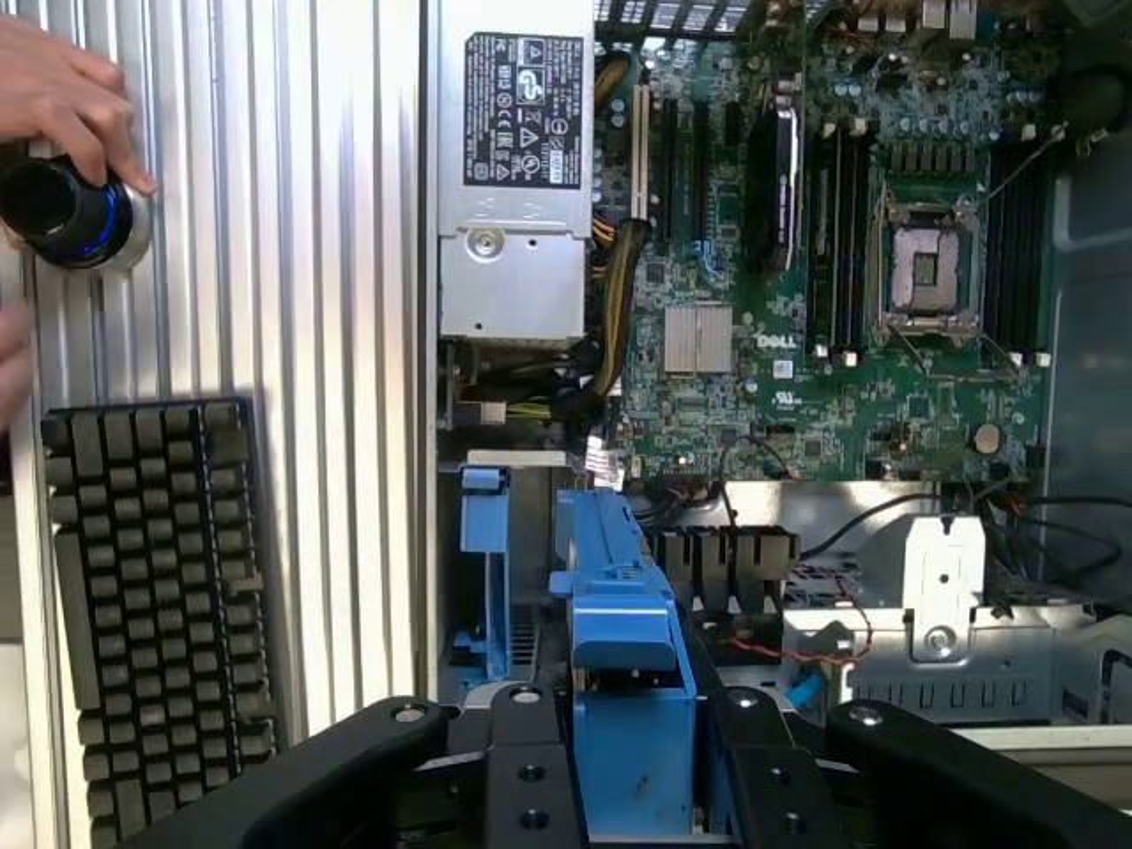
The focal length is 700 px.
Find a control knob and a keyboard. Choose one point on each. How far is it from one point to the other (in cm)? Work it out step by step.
Control knob: pixel (62, 209), depth ≈ 40.1 cm
Keyboard: pixel (158, 604), depth ≈ 44.1 cm
Offset across the image ≈ 24.2 cm
Depth offset = 44.1 − 40.1 = 4.0 cm
Straight-line distance = √(offset across the image² + depth offset²) = √(24.2² + 4.0²) = 24.5 cm
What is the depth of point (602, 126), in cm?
44.4
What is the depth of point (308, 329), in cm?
46.5
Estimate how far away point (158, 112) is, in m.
0.450
